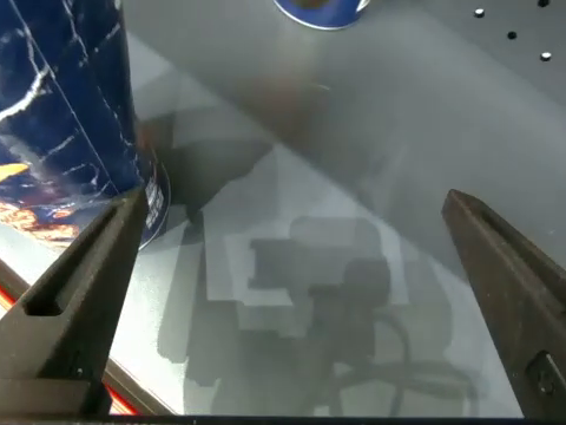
- Can you tell if the surface at (421, 171) is more than 5 inches away from the camera? Format: JSON
- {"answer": true}
- Camera-to-surface at (544, 128) range in inches? Format: JSON
- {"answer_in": 11.0}
- Report the depth value at the surface at (169, 280). [inches] Format: JSON
- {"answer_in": 7.1}
- Can you tell how far the surface at (447, 373) is from the camera in inches? Format: JSON
- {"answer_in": 7.6}
- Is the surface at (261, 226) more remote from the camera than the surface at (205, 335)? Format: JSON
- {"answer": true}
